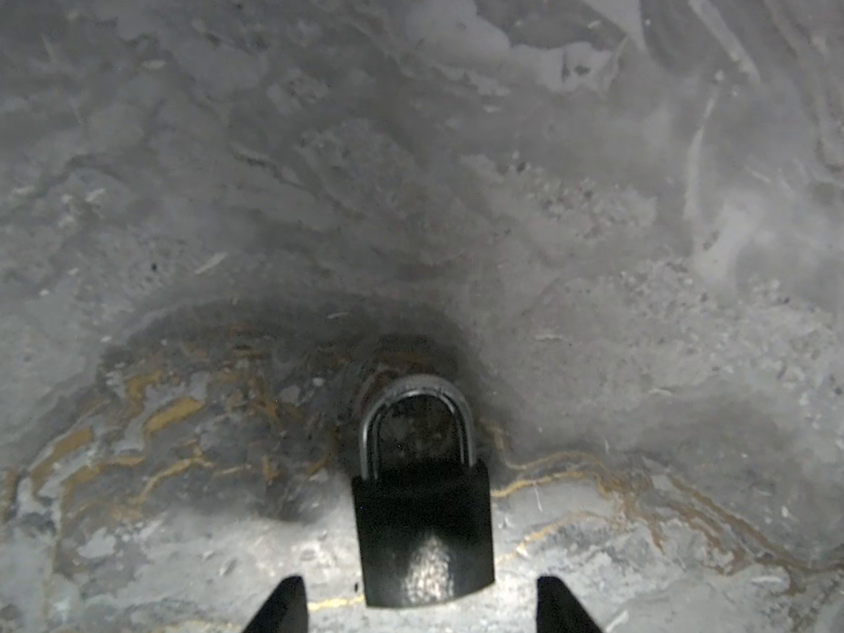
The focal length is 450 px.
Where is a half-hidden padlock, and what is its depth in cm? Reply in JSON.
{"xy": [419, 499], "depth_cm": 10.1}
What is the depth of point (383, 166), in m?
0.099
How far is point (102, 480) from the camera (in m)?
0.104
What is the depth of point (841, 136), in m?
0.109
